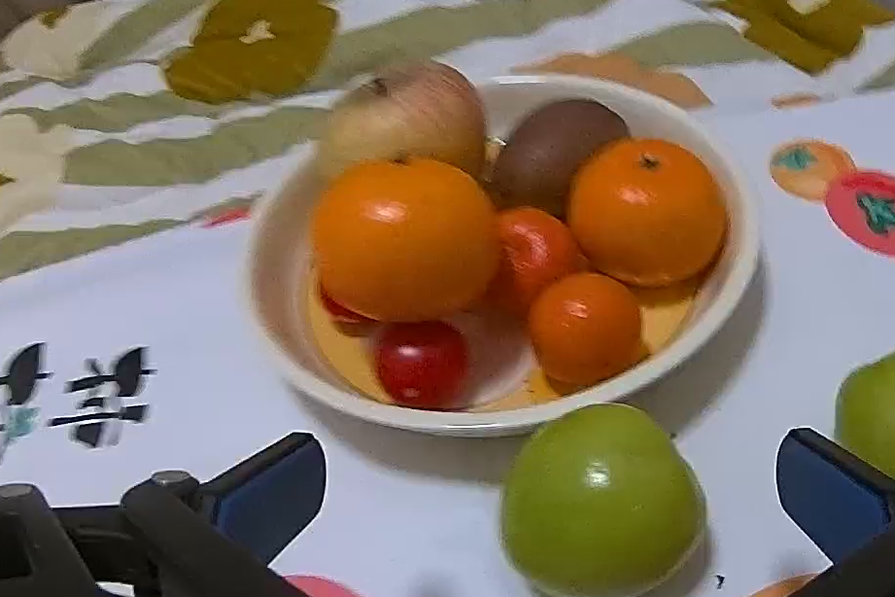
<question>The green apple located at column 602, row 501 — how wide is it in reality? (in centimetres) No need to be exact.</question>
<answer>5</answer>
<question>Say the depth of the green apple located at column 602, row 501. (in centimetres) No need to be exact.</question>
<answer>17</answer>
